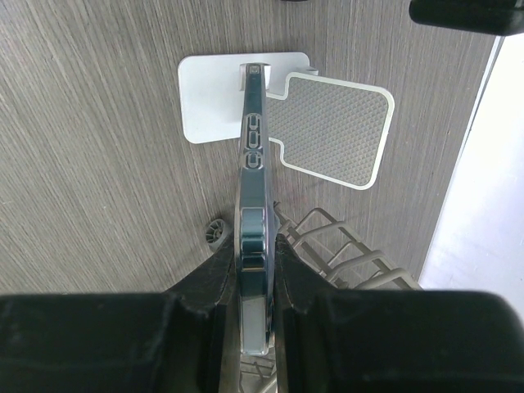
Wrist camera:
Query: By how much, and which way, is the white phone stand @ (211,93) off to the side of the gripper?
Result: Roughly 37 millimeters left.
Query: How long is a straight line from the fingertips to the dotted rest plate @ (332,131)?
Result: The dotted rest plate @ (332,131) is 88 millimeters away.
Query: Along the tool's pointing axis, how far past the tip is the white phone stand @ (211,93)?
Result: 133 millimeters along the approach axis.
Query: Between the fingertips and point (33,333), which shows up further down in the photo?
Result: Point (33,333) is further down in the photo.
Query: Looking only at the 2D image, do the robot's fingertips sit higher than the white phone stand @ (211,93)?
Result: No.
